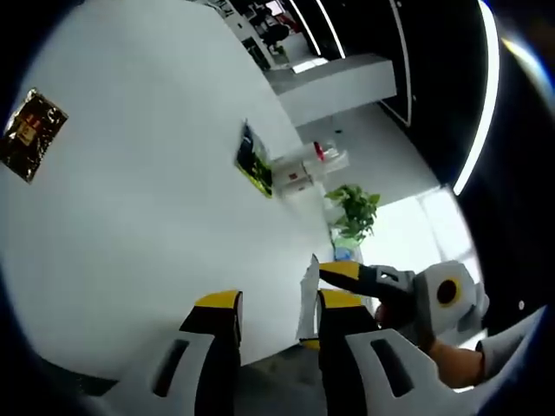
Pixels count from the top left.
* **the point at 372,186 range from camera (m):** 2.53
* **the point at 350,289 depth (from camera) (m):** 0.15
* **camera depth of the point at 370,149 (m):** 2.79
* **depth of the point at 346,69 (m):** 2.05
* **the point at 207,227 depth (from camera) (m):** 0.19
* **lens-to-point at 330,120 distance (m):** 3.40
